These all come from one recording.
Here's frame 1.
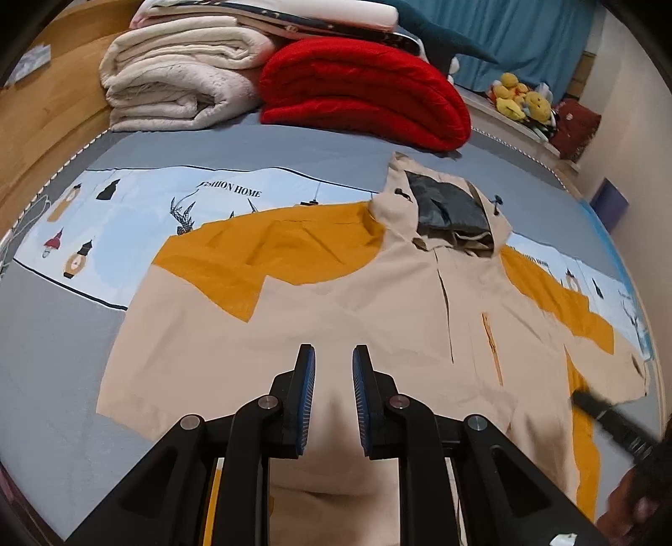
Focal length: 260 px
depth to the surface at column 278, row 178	42.8 cm.
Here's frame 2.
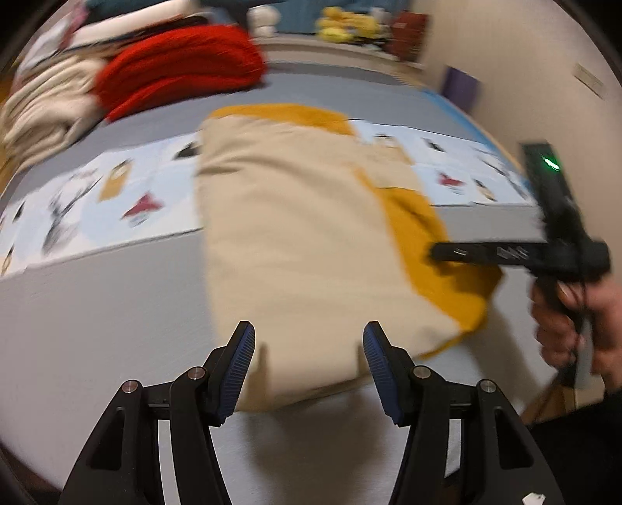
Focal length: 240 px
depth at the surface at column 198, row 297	25.9 cm.
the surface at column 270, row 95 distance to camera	60.3 cm.
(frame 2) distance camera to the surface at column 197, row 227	30.9 cm.
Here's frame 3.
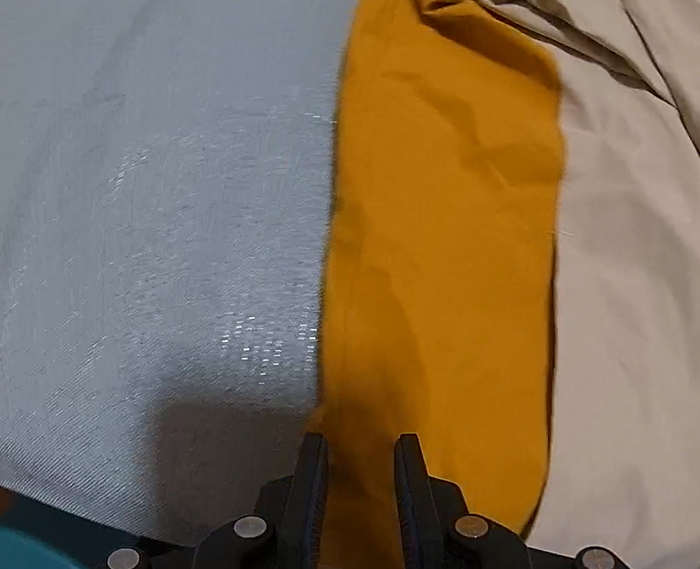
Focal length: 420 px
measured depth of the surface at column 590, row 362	16.8 cm.
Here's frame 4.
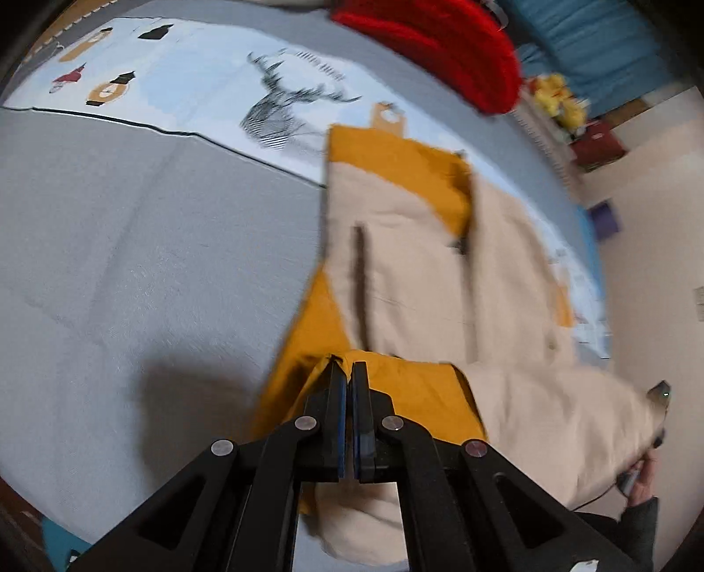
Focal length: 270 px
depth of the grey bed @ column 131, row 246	15.3 cm.
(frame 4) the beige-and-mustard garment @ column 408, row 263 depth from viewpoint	23.9 cm.
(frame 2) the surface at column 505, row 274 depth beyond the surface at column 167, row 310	10.7 cm.
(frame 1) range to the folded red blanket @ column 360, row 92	49.7 cm.
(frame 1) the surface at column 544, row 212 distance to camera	58.6 cm.
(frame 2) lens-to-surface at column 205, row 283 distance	26.9 cm.
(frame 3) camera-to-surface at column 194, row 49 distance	19.6 cm.
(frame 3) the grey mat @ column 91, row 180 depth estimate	17.0 cm.
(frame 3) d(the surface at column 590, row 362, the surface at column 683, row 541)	15.0 cm.
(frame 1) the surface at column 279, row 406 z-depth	7.5 cm.
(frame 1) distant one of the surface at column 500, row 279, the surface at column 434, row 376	The surface at column 500, row 279.
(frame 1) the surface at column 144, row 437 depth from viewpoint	17.1 cm.
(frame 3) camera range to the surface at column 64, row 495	14.0 cm.
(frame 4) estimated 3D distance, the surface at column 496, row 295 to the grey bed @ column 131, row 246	36.0 cm.
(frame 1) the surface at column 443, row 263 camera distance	34.8 cm.
